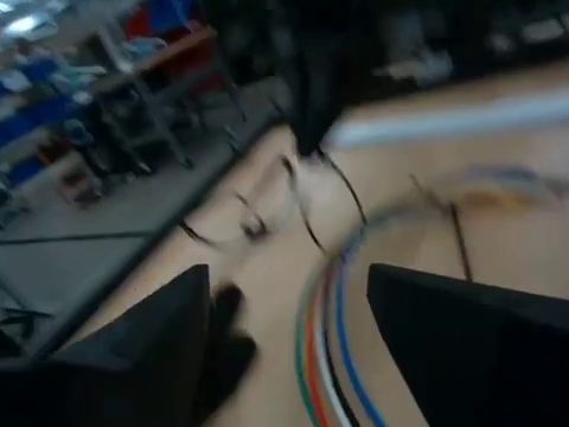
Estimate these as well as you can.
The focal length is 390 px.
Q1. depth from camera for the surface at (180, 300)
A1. The camera is 78 mm from the surface at (180, 300).

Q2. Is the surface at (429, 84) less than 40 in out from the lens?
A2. yes

